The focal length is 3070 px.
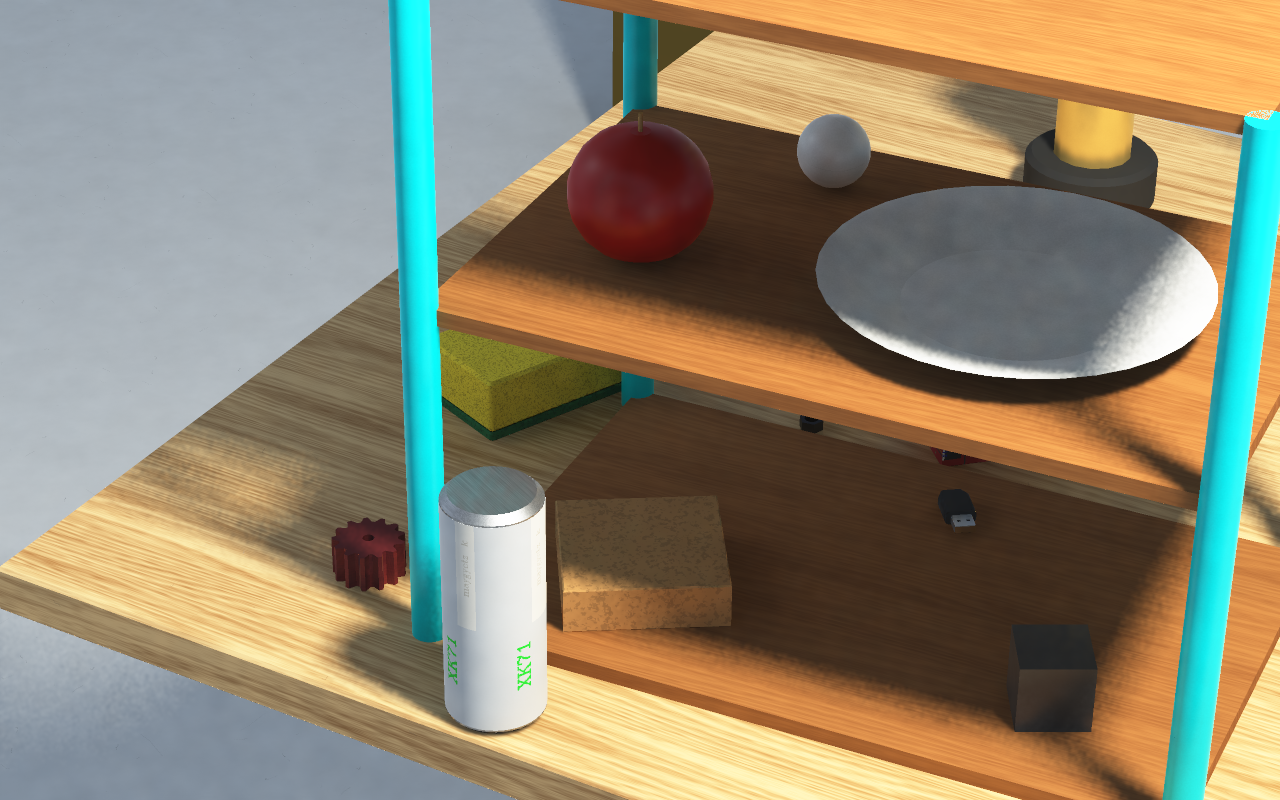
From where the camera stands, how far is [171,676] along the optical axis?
3108mm

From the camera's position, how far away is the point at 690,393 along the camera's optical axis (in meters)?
1.864

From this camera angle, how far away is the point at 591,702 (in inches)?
62.83

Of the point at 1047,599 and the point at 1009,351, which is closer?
the point at 1009,351

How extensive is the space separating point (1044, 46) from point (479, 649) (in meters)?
0.424

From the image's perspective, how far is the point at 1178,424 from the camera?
4.767ft

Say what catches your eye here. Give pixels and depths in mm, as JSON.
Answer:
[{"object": "box", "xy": [642, 564], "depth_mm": 1641}, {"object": "can", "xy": [493, 598], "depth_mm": 1524}]

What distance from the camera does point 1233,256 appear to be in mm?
1327

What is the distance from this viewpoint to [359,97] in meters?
4.274

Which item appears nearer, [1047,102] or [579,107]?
[1047,102]

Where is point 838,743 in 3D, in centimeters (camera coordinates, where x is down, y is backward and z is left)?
(17.5, -156.3, -10.1)

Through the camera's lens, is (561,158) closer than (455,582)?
No

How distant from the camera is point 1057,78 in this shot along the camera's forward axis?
4.370 ft

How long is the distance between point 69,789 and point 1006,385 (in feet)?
5.517

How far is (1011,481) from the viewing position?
1782 millimetres

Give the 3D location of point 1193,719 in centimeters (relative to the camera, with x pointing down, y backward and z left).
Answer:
(15.1, -144.9, -26.2)

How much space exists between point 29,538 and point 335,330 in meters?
1.485

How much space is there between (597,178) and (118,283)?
7.703ft
